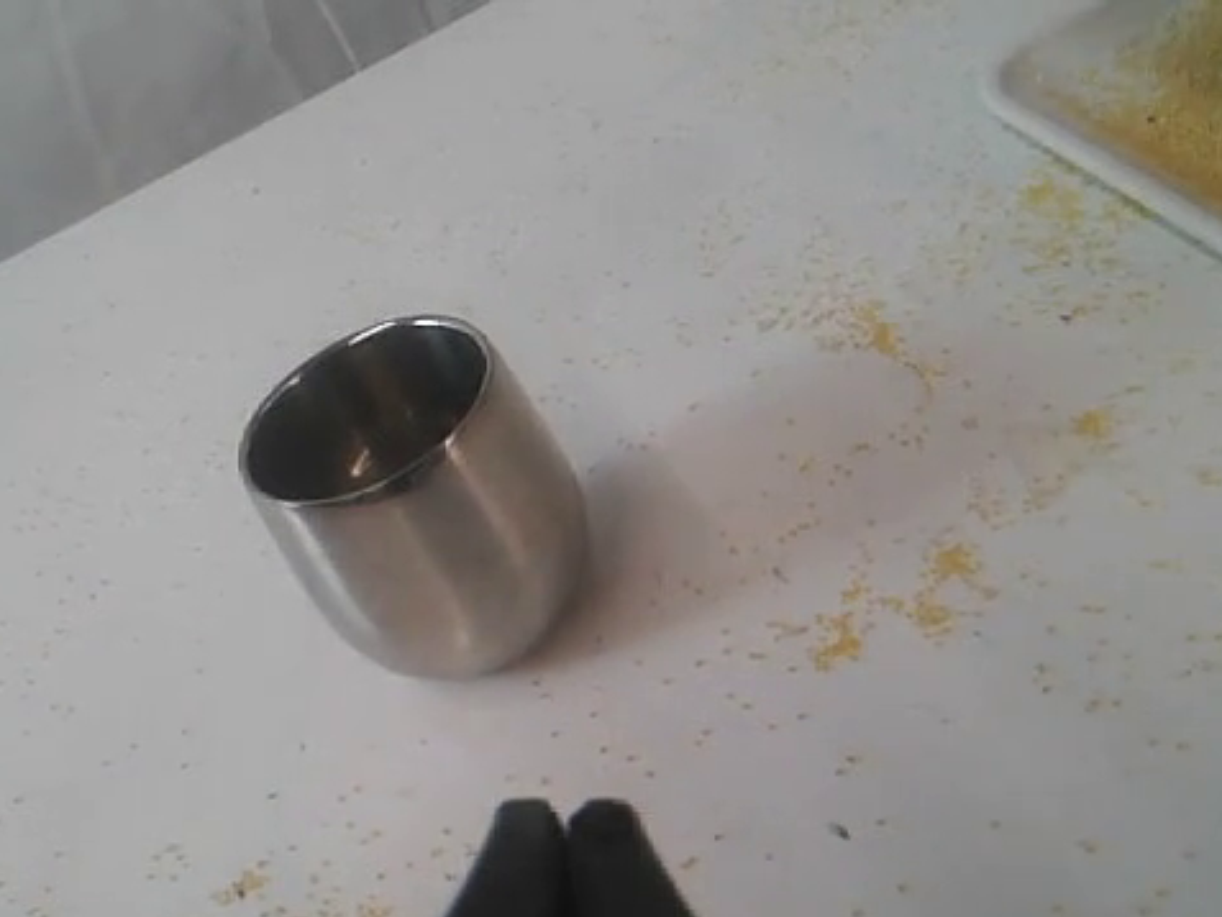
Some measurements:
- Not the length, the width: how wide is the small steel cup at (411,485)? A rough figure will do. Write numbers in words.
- three inches
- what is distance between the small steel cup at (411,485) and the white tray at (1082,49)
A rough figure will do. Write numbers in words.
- twelve inches
